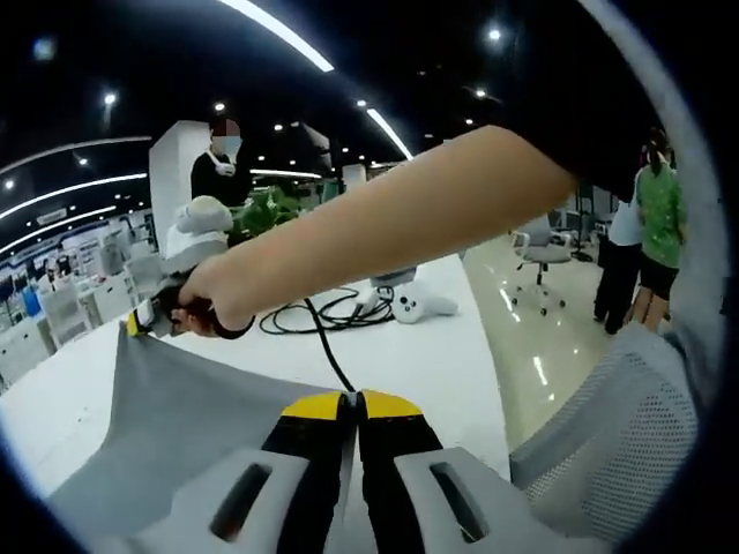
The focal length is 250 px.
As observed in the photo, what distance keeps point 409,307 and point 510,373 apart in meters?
1.396

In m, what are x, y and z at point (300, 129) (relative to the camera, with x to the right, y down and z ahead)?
(-0.428, -1.063, 1.454)

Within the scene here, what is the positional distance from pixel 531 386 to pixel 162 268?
1777mm

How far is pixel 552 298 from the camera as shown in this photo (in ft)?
7.103

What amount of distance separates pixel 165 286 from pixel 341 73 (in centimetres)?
368.3

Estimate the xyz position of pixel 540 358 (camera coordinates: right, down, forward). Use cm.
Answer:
(133.4, 57.9, 138.9)

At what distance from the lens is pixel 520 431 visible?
922 millimetres

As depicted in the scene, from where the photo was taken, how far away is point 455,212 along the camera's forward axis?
0.369 feet

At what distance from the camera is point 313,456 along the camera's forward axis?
0.198 ft

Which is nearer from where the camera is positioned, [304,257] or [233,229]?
[304,257]

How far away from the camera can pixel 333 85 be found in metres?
2.752

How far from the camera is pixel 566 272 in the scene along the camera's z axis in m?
2.785

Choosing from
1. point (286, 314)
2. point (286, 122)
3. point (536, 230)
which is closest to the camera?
point (286, 314)

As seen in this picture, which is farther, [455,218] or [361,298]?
[361,298]

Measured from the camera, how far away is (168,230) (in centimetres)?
262.8

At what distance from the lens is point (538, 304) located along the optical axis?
2.116m

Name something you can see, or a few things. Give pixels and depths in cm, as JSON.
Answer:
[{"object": "glossy pale floor", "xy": [537, 346], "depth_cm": 151.3}, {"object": "swivel chair", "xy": [540, 260], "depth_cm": 181.0}]

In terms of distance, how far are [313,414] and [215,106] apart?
398.1 centimetres
